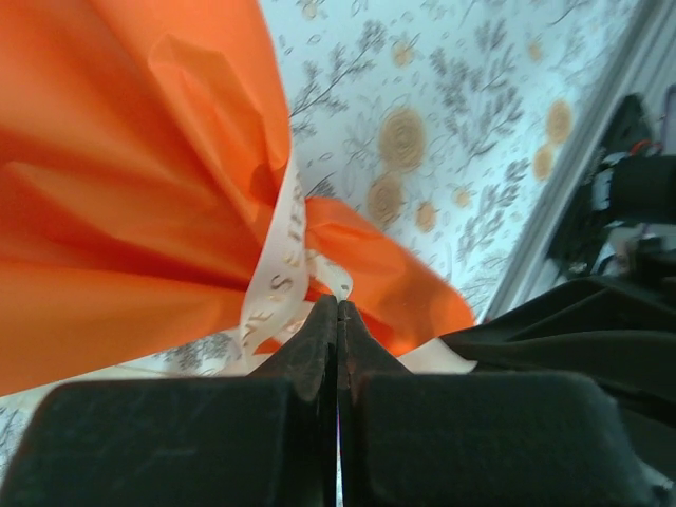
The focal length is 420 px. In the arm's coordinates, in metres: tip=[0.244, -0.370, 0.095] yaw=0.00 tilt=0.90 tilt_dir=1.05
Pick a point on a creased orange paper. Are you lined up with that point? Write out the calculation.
Creased orange paper: at (144, 118)
Where the gripper would land, going straight down: (308, 295)
Error right in the image ≈ -0.057 m
Error up in the image ≈ 0.066 m
Image right, in the arm's axes = (cos(yaw), sin(yaw)) = (cos(0.00), sin(0.00)) = (1.000, 0.000)
Image up, in the arm's axes = (-sin(yaw), cos(yaw)) = (0.000, 1.000)
Move = error right * image right + error up * image up = -0.057 * (1.000, 0.000) + 0.066 * (0.000, 1.000) = (-0.057, 0.066) m
New position = tip + move = (0.244, -0.370) + (-0.057, 0.066) = (0.187, -0.304) m
Length of the move = sqrt((-0.057)^2 + 0.066^2) = 0.087 m
Lined up (within 0.02 m)? 0.087 >= 0.02, so no
